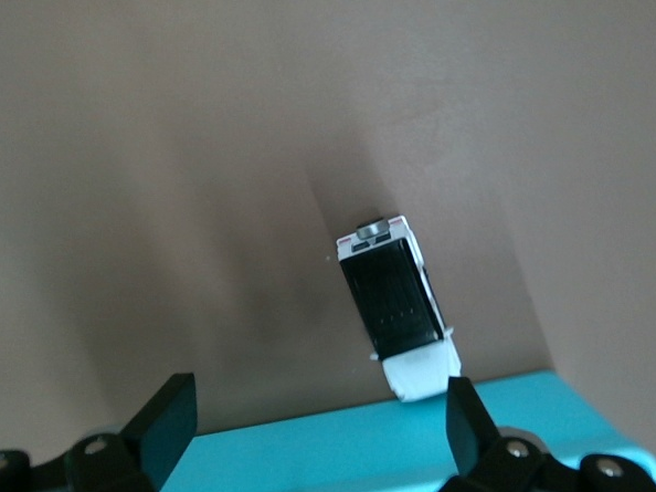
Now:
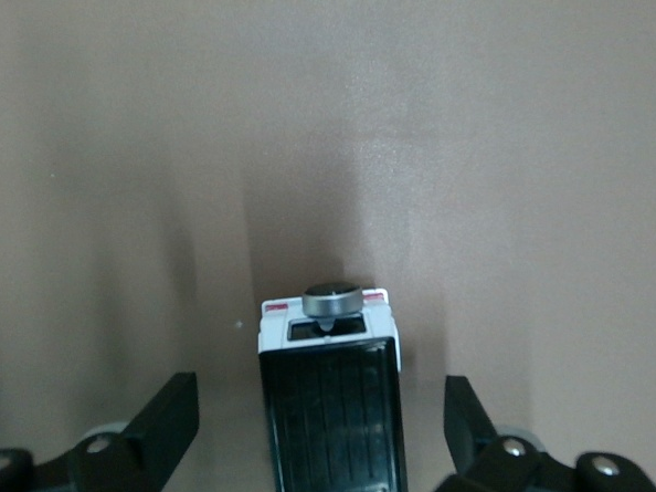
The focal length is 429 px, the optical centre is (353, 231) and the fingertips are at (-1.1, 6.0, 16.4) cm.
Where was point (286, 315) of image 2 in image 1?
[350, 242]
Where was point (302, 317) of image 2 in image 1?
[358, 241]
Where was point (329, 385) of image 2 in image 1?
[378, 268]
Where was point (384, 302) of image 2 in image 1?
[403, 223]
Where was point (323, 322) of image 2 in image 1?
[369, 240]
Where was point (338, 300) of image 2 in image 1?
[374, 226]
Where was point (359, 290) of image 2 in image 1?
[385, 219]
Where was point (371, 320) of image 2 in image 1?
[394, 232]
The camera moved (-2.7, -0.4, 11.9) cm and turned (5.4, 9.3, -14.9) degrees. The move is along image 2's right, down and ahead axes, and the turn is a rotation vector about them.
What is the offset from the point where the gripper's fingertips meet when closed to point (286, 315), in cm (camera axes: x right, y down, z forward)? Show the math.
Match in image 1: (350, 242)
Lens distortion: small
Corrected for the turn = (350, 242) rotated by (-5.4, -9.3, 14.9) degrees = (272, 272)
Parallax in y = 272 - 315 = -43 px
Pixels from centre = 272 - 231 = 41 px
Depth = (focal length * move down - pixels from centre * move ahead) / parallax = (429 * (-0.4) - 41 * 11.9) / (-43) = (-171.6 - 487.9) / (-43) = -659.5 / (-43) = 15.3 cm
Right of the camera = (x - centre x) * depth / focal length = (286 - 353) * 15.3 / 429 = -2.4 cm
Down from the camera = (y - centre y) * depth / focal length = (315 - 231) * 15.3 / 429 = 3.0 cm
From the fingertips = (right, down, depth) - fingertips = (-2.4, 3.0, 15.3) - (-1.1, 6.0, 16.4) = (-1.3, -3.0, -1.1) cm
Is that point where the fingertips would close? no
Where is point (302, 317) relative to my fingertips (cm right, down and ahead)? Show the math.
Match in image 1: (358, 241)
Lens distortion: small
Corrected for the turn = (358, 241) rotated by (-5.4, -9.3, 14.9) degrees = (280, 273)
Parallax in y = 273 - 317 = -44 px
Pixels from centre = 273 - 231 = 42 px
Depth = (focal length * move down - pixels from centre * move ahead) / parallax = (429 * (-0.4) - 42 * 11.9) / (-44) = (-171.6 - 499.8) / (-44) = -671.4 / (-44) = 15.3 cm
Right of the camera = (x - centre x) * depth / focal length = (302 - 353) * 15.3 / 429 = -1.8 cm
Down from the camera = (y - centre y) * depth / focal length = (317 - 231) * 15.3 / 429 = 3.1 cm
From the fingertips = (right, down, depth) - fingertips = (-1.8, 3.1, 15.3) - (-1.1, 6.0, 16.4) = (-0.7, -2.9, -1.1) cm
Is that point where the fingertips would close? no
